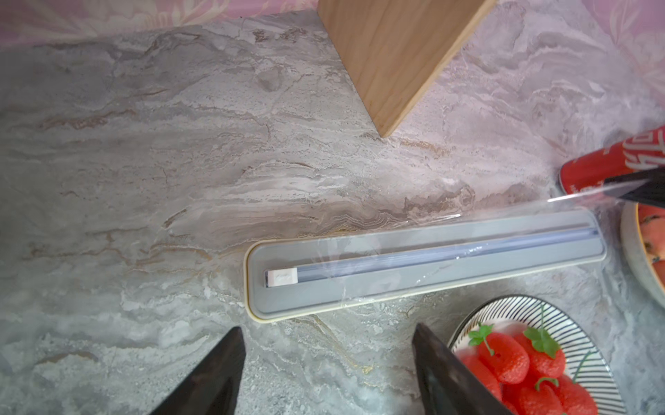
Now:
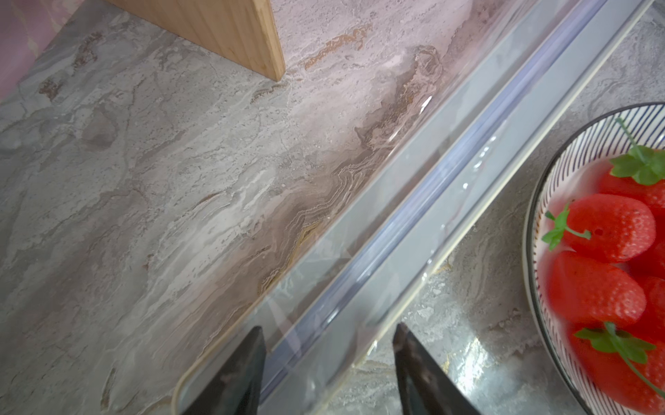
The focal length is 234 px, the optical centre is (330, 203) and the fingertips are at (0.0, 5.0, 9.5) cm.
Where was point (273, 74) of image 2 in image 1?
[382, 133]
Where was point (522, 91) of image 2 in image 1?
[506, 248]
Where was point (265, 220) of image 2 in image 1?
[325, 203]
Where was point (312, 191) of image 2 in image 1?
[360, 210]
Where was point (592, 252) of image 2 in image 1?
[488, 365]
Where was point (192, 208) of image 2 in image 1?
[290, 163]
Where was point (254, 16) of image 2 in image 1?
[404, 104]
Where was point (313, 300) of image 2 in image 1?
[351, 257]
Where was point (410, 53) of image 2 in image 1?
[460, 184]
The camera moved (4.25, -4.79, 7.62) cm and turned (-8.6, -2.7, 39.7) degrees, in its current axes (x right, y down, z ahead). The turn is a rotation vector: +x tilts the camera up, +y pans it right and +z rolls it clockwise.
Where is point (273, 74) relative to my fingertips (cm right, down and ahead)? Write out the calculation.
Same point in image 1: (382, 133)
Lens distortion: small, but non-square pixels can throw off triangulation
Depth ≈ 19.2 cm
Right of the camera ≈ -4.7 cm
Down from the camera ≈ -9.9 cm
Offset = (right, down, depth) - fingertips = (-4.7, -9.9, 19.2) - (0.0, 5.0, 9.5) = (-4.7, -14.9, 9.7) cm
Would closing now pinch that exact spot? no
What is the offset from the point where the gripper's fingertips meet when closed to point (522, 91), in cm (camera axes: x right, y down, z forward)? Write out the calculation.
Same point in image 1: (506, 248)
Lens distortion: small, but non-square pixels can throw off triangulation
Depth ≈ 12.5 cm
Right of the camera ≈ 10.3 cm
Down from the camera ≈ -5.6 cm
Offset = (right, down, depth) - fingertips = (10.3, -5.6, 12.5) - (0.0, 5.0, 9.5) = (10.3, -10.6, 3.0) cm
Would closing now pinch that exact spot? no
